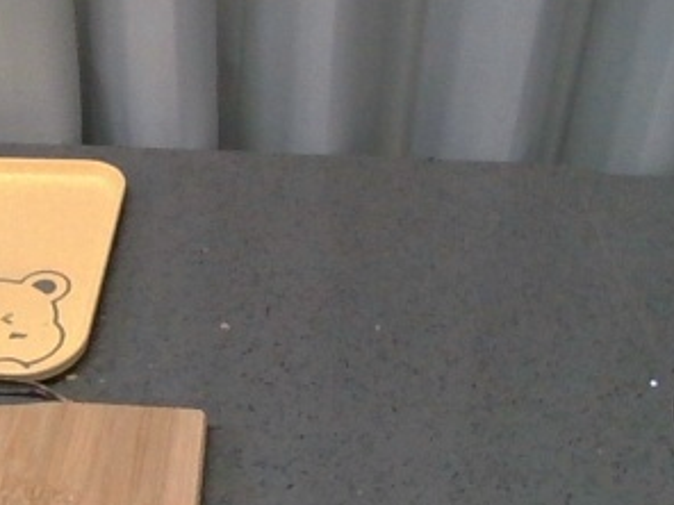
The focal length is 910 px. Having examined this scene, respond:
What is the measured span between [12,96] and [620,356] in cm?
46.1

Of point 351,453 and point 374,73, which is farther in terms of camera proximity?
point 374,73

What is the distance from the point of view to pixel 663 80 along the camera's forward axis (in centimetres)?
70.2

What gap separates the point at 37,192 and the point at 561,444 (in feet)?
1.280

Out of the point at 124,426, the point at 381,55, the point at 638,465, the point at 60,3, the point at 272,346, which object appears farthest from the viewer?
the point at 381,55

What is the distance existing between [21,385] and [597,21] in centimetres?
50.1

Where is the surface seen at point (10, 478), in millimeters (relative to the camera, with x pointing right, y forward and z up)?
(-152, 416, -106)

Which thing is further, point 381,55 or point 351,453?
point 381,55

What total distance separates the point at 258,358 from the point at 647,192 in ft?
1.146

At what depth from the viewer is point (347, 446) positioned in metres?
0.470

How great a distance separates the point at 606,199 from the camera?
2.290ft

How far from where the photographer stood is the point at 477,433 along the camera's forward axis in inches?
19.16

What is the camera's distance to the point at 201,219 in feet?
2.081

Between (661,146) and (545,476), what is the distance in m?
0.362

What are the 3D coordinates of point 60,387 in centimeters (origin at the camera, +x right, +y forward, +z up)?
(-15.0, 48.6, -7.4)

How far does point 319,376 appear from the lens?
51.0cm

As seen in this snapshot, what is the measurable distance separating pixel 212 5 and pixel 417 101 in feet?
0.604

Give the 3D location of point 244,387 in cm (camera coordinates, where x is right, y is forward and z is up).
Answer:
(-5.1, 49.8, -7.3)

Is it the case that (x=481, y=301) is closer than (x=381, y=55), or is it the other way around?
(x=481, y=301)

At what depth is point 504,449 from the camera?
48.0 cm

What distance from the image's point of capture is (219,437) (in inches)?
18.41

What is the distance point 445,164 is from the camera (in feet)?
2.382

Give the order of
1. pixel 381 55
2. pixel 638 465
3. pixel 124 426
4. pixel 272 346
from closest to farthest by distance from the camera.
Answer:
1. pixel 124 426
2. pixel 638 465
3. pixel 272 346
4. pixel 381 55
